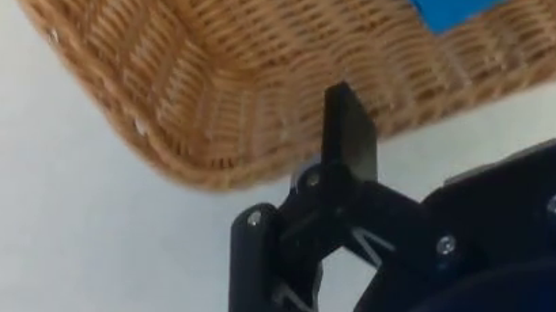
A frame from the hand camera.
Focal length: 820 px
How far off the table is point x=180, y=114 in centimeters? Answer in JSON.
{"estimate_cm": 4.6}
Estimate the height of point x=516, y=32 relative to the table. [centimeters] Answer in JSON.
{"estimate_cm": 4.4}
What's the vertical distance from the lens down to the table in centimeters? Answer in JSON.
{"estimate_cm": 35.1}
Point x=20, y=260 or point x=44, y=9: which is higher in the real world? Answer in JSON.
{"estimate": "point x=44, y=9"}
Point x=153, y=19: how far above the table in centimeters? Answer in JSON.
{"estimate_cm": 2.4}
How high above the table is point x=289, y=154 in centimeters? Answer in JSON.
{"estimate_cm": 6.6}
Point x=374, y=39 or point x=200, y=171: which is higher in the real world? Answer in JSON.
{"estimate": "point x=200, y=171"}
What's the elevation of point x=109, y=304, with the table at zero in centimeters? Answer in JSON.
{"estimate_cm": 0.0}
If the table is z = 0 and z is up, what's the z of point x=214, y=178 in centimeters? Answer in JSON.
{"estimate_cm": 6.6}
